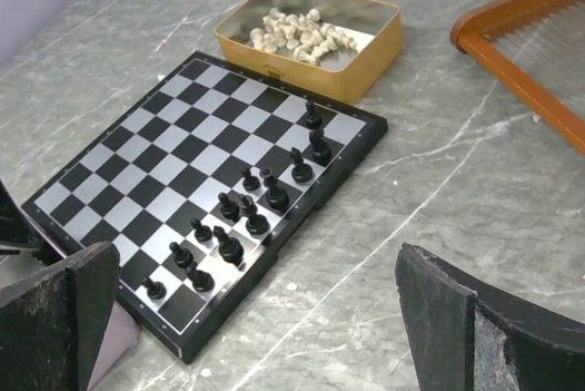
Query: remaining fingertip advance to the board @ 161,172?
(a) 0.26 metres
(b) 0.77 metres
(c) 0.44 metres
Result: a
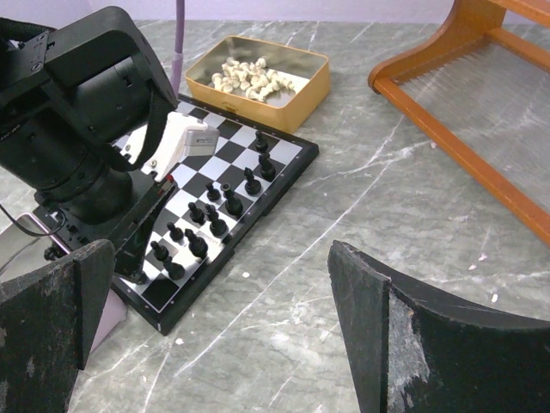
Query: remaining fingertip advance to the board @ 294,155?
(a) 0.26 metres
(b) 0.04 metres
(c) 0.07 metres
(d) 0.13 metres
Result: a
